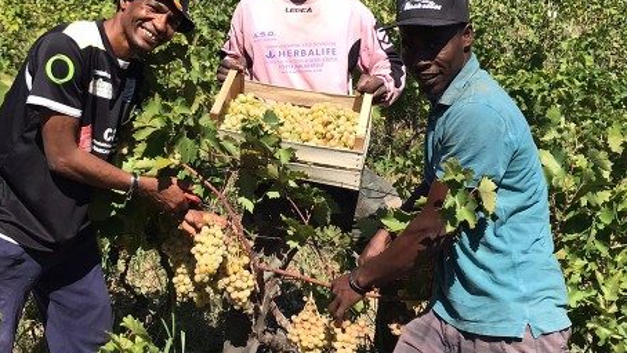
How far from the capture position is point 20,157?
2620 millimetres

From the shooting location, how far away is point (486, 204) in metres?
2.11

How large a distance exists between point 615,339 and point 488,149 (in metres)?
1.25

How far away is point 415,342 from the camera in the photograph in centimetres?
261

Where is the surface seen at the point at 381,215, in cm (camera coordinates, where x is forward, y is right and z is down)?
(292, 27, 15)

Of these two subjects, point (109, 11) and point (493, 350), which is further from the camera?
point (109, 11)

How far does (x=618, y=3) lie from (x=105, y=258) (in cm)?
2041

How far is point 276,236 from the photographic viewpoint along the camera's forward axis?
11.0 feet

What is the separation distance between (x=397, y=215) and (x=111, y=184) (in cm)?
105

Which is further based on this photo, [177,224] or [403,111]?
[403,111]

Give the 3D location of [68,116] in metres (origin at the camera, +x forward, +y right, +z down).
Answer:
(2.50, -0.85, -0.21)

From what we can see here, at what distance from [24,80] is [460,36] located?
153 centimetres

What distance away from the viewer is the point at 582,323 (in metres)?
3.12

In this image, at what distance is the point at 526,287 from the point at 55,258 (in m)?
1.75

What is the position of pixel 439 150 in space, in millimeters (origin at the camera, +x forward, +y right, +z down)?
(2383, 401, -83)

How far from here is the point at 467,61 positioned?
7.97 feet

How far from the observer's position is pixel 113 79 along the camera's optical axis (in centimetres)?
271

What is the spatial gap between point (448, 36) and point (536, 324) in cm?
94

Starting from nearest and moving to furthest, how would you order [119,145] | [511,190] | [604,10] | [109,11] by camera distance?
[511,190] → [119,145] → [109,11] → [604,10]

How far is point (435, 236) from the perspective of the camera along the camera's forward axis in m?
2.34

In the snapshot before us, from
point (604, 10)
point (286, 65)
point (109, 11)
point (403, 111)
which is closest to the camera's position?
point (286, 65)

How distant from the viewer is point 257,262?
297 cm

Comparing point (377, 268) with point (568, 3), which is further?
point (568, 3)
